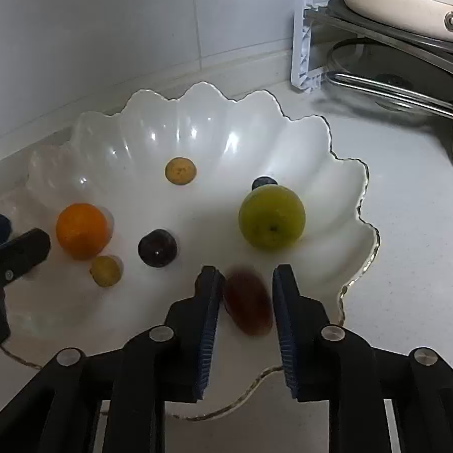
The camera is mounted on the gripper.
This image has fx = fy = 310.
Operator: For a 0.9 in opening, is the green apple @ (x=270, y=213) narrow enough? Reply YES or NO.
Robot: NO.
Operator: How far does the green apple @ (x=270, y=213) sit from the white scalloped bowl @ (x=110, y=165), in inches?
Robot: 6.5 in.
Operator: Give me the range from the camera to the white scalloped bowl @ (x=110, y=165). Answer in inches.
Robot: 10.9 in.
